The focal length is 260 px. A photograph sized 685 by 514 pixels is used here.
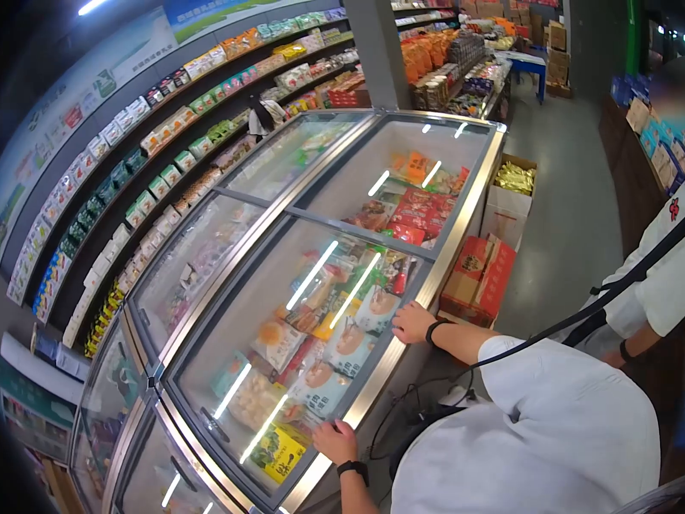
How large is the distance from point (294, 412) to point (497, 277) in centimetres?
88.4

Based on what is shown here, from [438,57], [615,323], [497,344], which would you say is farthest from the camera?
[438,57]

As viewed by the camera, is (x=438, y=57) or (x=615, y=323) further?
(x=438, y=57)

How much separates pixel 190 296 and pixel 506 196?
1.751 meters

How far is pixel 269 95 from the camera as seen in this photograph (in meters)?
3.129

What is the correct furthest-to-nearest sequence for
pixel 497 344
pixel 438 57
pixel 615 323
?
pixel 438 57 → pixel 615 323 → pixel 497 344

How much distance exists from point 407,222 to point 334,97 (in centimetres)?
129.4

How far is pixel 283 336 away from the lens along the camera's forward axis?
1.124 m

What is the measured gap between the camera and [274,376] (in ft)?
3.520

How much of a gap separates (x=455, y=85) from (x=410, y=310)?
2001 mm

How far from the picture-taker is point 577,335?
663 millimetres

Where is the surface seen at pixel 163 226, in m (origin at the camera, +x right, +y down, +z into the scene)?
(-2.283, -0.389, 2.751)

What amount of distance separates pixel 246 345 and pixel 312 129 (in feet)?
9.985

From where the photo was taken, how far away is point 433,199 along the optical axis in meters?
1.425

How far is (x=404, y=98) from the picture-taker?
1455 mm

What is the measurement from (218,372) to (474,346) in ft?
3.544

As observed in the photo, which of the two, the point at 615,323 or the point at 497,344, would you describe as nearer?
the point at 497,344

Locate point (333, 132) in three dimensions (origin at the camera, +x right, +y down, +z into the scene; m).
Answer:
(-0.078, -0.827, 1.617)

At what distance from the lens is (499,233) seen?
1130 mm

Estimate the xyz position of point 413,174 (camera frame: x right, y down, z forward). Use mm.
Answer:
(414, -496, 1473)

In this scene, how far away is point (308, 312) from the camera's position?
1.188m

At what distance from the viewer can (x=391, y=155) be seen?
5.012 feet

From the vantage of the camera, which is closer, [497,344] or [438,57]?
[497,344]
